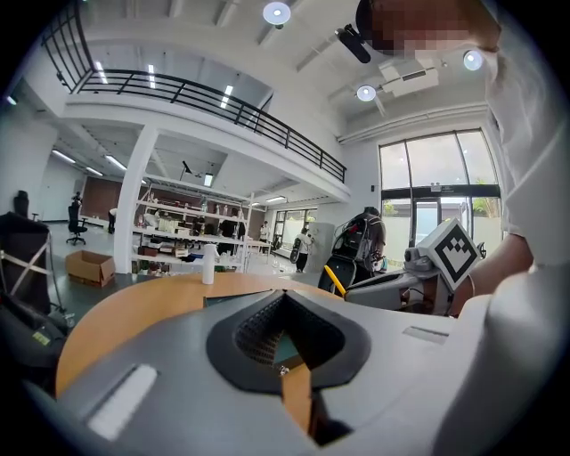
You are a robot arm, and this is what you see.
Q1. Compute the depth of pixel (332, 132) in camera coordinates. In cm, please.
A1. 383.6 centimetres.

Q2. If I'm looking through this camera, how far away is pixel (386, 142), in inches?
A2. 131.2 inches.

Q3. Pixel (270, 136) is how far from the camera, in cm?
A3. 260.9 centimetres.

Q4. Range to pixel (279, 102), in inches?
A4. 107.1 inches.

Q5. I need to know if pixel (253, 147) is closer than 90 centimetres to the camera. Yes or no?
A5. No.

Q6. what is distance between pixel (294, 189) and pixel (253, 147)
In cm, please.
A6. 212.3 centimetres.

